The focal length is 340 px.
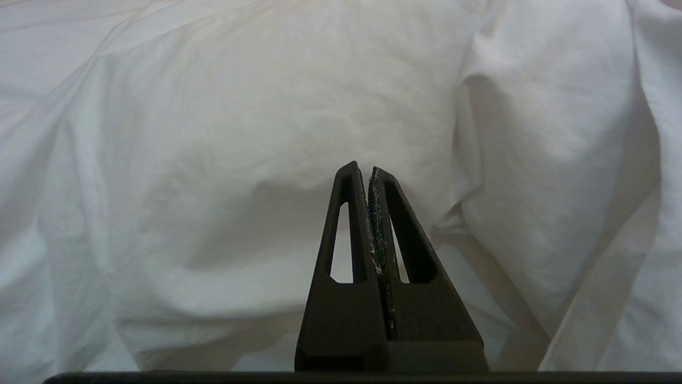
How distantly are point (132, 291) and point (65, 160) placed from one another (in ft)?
0.344

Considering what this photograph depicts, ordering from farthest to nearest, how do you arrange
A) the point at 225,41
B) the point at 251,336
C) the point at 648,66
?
the point at 251,336 → the point at 225,41 → the point at 648,66

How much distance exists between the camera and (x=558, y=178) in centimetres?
16.1

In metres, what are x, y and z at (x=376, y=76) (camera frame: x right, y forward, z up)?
(0.015, 0.157, 0.054)

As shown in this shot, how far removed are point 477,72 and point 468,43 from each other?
15 millimetres

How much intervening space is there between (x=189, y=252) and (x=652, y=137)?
227mm

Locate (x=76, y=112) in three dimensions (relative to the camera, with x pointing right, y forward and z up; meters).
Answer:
(-0.180, 0.225, 0.055)

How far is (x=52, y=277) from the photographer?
0.239 m

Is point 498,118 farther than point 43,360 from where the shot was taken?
No

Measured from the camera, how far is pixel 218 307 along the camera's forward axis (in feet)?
0.633

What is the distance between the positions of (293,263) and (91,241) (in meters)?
0.128

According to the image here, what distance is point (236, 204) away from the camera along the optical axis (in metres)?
0.175

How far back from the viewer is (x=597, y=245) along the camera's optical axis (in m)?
0.172

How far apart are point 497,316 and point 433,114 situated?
0.204 meters

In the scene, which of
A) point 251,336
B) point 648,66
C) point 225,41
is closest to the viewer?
point 648,66

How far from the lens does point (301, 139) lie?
0.533 feet

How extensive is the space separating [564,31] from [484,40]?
3.8 centimetres

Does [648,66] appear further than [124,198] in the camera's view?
No

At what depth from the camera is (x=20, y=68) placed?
32.7 centimetres

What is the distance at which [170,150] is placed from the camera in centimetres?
17.6

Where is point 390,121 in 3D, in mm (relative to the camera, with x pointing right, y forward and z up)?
(22, 160, 34)

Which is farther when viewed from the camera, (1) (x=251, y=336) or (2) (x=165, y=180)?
(1) (x=251, y=336)

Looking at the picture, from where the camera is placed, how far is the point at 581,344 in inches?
6.49
